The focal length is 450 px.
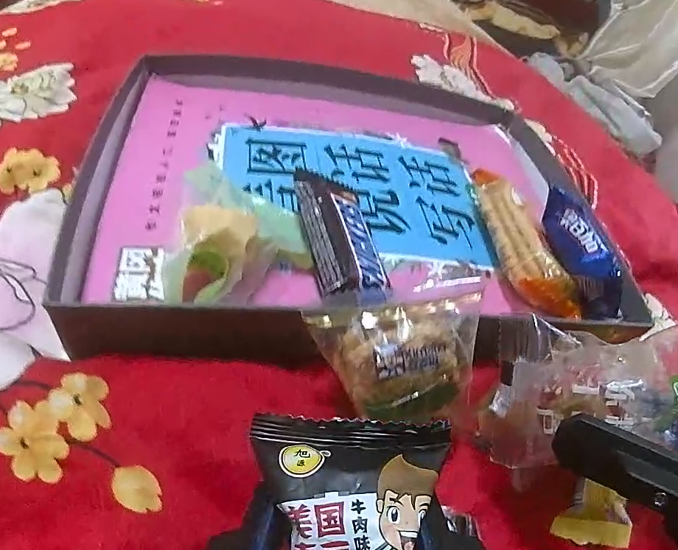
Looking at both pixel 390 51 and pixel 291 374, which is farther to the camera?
pixel 390 51

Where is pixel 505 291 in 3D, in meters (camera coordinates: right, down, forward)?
(0.092, 0.006, 0.241)

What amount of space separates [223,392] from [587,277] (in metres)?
0.189

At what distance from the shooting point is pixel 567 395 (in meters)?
0.126

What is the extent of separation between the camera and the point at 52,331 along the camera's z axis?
161 mm

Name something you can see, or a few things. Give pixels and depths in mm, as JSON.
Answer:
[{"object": "black green-pea packet", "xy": [351, 538], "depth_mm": 89}, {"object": "shallow dark box", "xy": [183, 325], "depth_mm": 152}, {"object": "orange biscuit pack", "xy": [520, 239], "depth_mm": 238}]

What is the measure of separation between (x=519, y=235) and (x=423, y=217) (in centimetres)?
5.7

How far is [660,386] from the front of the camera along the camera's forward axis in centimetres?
11.1

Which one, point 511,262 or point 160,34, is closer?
point 511,262

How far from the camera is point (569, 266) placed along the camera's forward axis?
0.226m

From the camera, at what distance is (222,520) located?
13.1 cm

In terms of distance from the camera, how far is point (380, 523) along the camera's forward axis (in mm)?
91

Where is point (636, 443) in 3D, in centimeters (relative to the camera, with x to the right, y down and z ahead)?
(8.7, 4.4, 10.5)

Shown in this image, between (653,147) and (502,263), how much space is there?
56.77 inches

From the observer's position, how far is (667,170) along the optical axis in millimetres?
1436

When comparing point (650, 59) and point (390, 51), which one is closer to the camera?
point (390, 51)

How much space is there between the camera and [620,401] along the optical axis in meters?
0.113

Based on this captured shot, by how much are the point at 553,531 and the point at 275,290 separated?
16.5 centimetres
